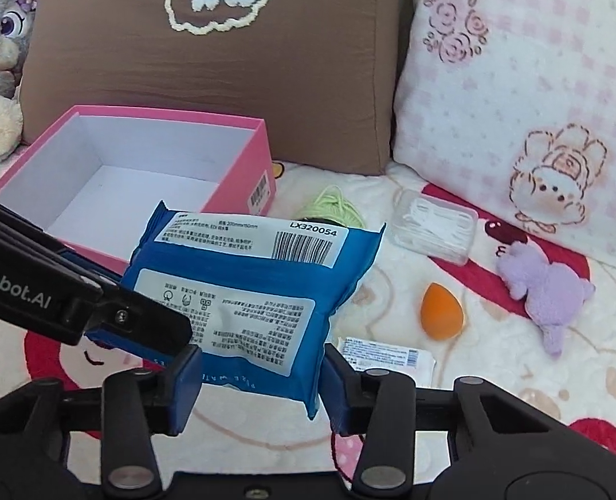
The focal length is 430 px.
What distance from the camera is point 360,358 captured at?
1.168 feet

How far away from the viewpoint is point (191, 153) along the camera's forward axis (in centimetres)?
49.5

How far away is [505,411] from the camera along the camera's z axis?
0.081m

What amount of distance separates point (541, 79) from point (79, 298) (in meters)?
0.425

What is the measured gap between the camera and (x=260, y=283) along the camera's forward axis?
15.1 centimetres

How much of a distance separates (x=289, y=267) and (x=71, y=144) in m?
0.495

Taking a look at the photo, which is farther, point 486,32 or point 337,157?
point 337,157

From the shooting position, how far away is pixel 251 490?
0.184 feet

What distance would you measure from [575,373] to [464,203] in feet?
0.774

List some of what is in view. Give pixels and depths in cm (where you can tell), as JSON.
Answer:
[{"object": "small white packet", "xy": [387, 357]}, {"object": "brown pillow", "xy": [215, 28], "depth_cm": 44.4}]

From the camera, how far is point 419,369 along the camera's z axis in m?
0.346

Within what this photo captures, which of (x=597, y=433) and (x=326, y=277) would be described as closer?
(x=326, y=277)

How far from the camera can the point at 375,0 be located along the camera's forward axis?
15.24 inches

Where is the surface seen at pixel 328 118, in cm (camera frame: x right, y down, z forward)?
(2.6, -15.0, 47.4)

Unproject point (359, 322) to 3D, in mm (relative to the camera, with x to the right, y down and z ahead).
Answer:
(49, 68, 398)

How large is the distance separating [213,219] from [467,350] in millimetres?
287

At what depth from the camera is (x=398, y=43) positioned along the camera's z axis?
0.451 m
